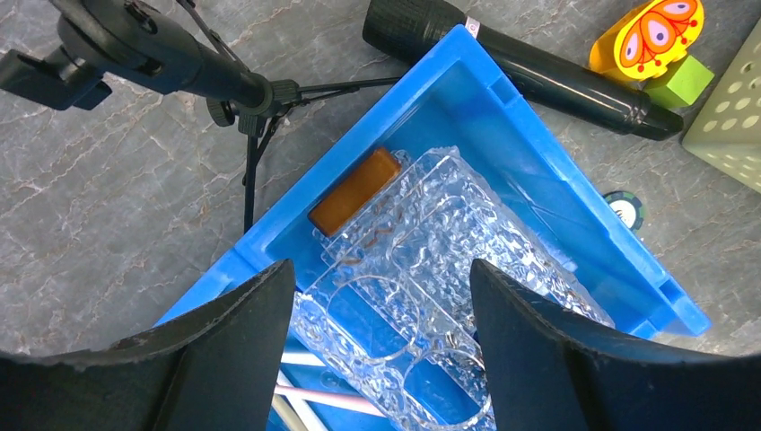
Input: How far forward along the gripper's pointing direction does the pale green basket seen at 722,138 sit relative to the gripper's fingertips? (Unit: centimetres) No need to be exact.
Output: 12 cm.
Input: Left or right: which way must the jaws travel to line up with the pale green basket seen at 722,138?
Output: Right.
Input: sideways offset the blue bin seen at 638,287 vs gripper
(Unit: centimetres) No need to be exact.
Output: 14 cm to the right.
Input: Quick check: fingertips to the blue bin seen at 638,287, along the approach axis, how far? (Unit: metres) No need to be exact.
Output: 0.02 m.
